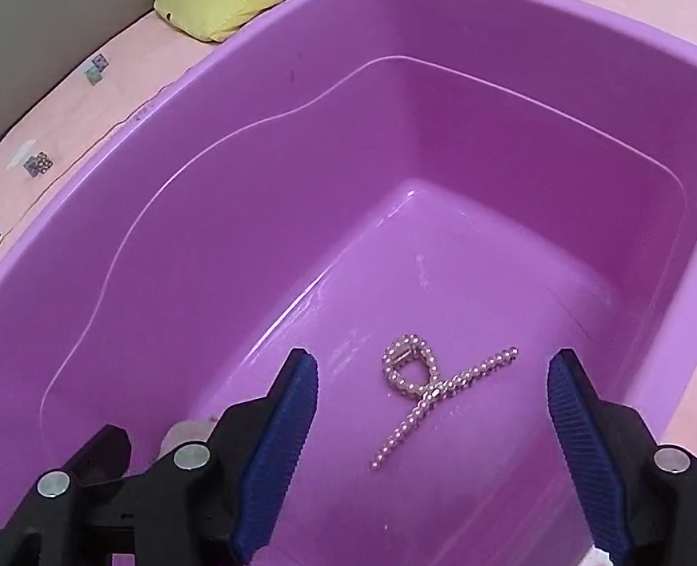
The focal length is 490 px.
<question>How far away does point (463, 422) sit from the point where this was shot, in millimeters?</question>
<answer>~295 millimeters.</answer>
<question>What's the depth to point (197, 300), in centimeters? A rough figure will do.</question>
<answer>~30 centimeters.</answer>
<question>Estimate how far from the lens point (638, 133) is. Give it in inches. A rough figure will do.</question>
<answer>~8 inches.</answer>
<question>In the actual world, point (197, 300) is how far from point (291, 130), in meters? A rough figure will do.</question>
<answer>~0.12 meters.</answer>
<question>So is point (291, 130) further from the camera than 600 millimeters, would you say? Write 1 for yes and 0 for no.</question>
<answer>0</answer>
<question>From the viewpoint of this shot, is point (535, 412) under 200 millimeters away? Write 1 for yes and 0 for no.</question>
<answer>0</answer>
